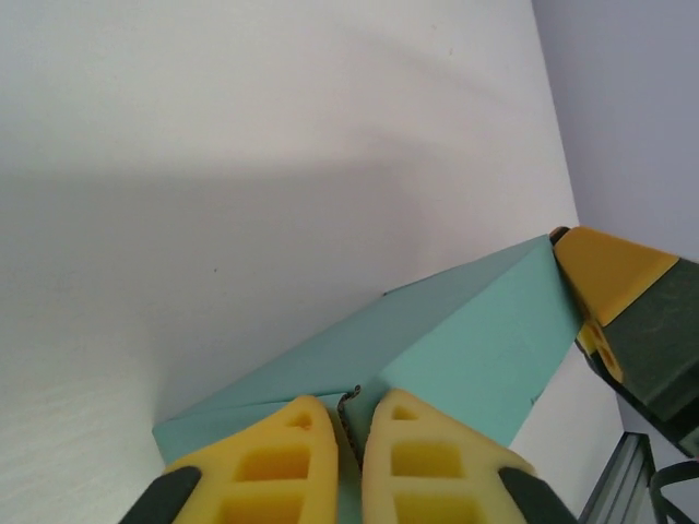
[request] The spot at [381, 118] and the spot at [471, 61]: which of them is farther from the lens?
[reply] the spot at [471, 61]
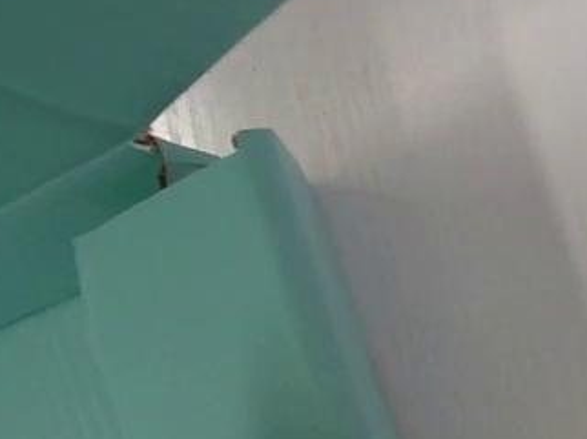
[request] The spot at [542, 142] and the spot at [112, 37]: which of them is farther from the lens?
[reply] the spot at [542, 142]
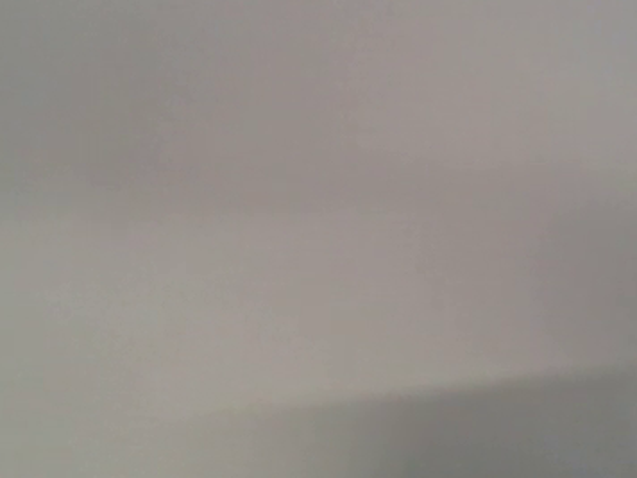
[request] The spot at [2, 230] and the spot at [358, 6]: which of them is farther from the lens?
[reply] the spot at [358, 6]
